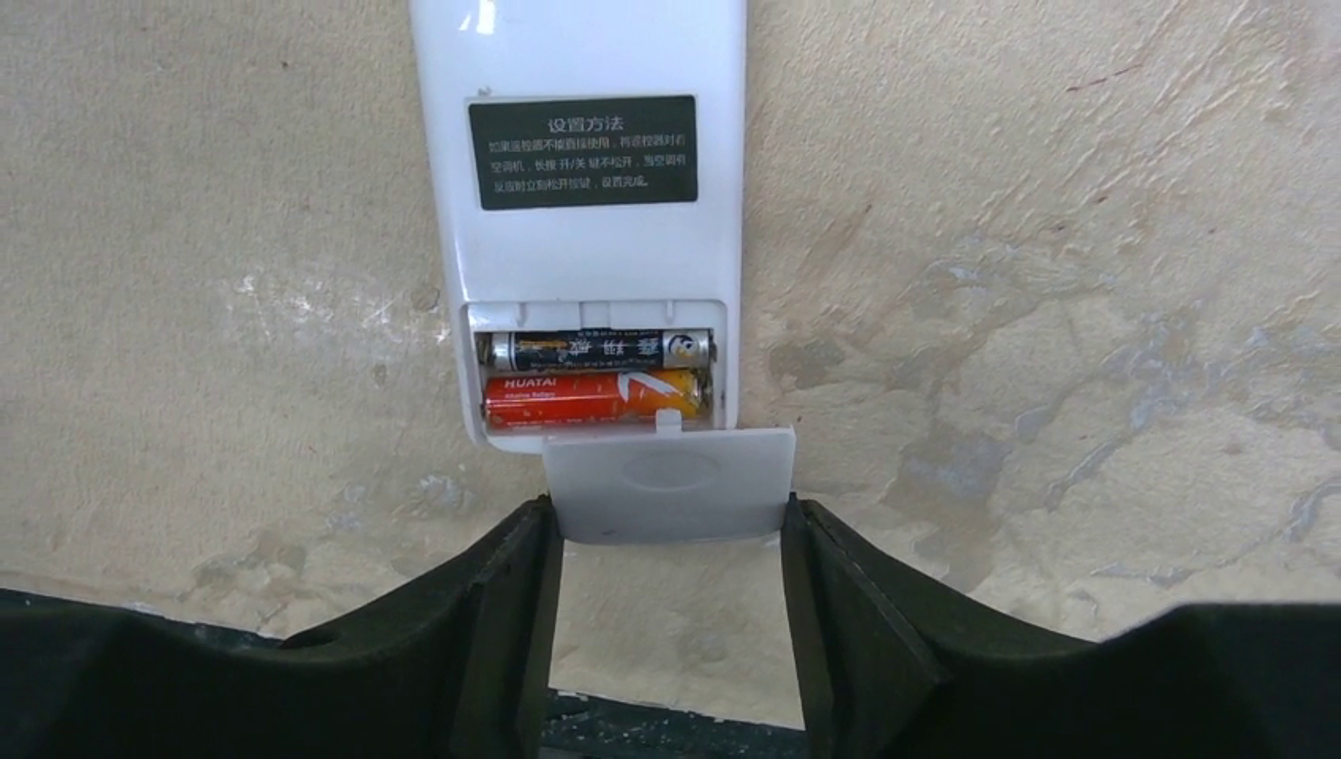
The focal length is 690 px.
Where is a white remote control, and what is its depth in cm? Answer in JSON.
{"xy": [577, 65], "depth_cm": 10.9}
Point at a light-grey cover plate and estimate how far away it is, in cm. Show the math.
Position in the image: (668, 483)
Edge pixels: (549, 492), (791, 479)
Span in pixels = sqrt((791 - 549)**2 + (492 - 479)**2) = 242 px
Real span ~ 4.9 cm
Depth = focal length * real span / span in pixels = 690 * 4.9 / 242 = 14.0 cm
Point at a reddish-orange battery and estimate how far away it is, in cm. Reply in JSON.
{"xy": [587, 394], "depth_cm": 13.5}
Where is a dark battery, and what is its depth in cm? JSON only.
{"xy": [598, 350], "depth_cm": 13.1}
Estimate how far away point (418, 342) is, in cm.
14.4
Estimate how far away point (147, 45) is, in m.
0.122
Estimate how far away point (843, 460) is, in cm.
15.8
